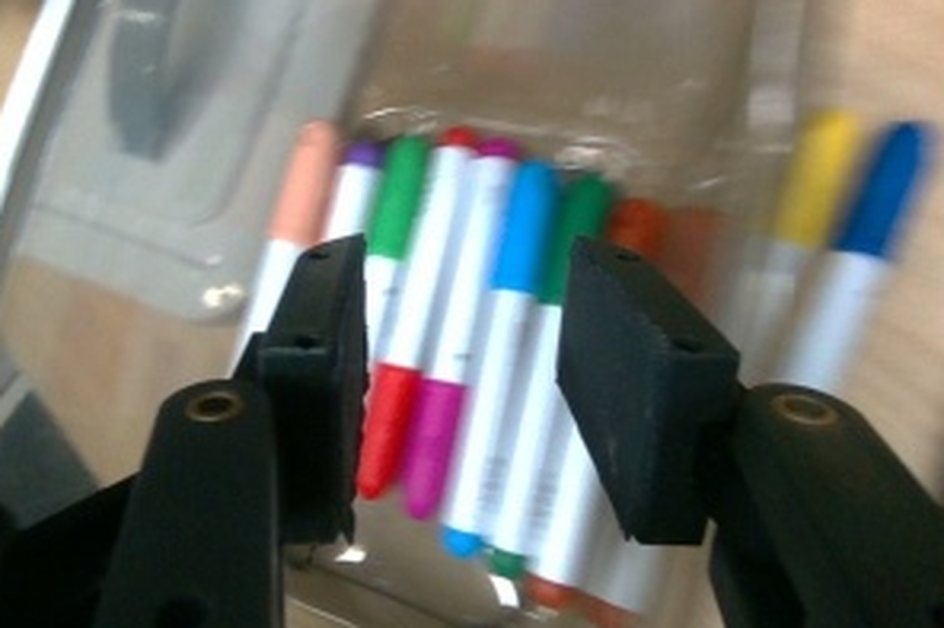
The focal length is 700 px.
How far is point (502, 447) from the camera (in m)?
0.228
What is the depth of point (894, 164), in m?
0.212
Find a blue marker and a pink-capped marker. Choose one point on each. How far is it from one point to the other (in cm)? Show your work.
Blue marker: pixel (518, 269), depth ~ 23.4 cm
Pink-capped marker: pixel (441, 390), depth ~ 23.6 cm
Offset in the image plane ~ 4.9 cm
Depth offset = 23.6 - 23.4 = 0.2 cm
Straight-line distance = sqrt(offset in the image plane**2 + depth offset**2) = sqrt(4.9**2 + 0.2**2) = 4.9 cm
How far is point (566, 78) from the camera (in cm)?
26.4
